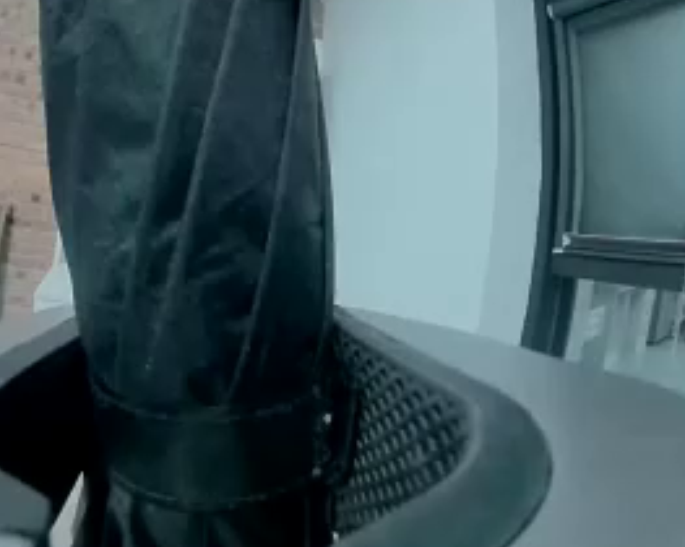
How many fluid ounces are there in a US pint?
16 US fluid ounces
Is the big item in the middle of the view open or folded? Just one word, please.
Folded
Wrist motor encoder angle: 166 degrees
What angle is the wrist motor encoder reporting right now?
The wrist motor encoder reads 166 degrees.
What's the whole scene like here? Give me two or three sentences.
A dark, strapped umbrella fills much of the view, with a black lattice-patterned container beside it on a smooth grey surface. Behind them are a pale wall, some brickwork on the left and a dark-framed window or door on the right. The whole image has a cool, bluish-green tint.
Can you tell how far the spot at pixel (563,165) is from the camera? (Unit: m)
1.26
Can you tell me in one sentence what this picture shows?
It shows a dark umbrella, seen up close, in front of a black container with a textured lattice pattern on a grey surface.
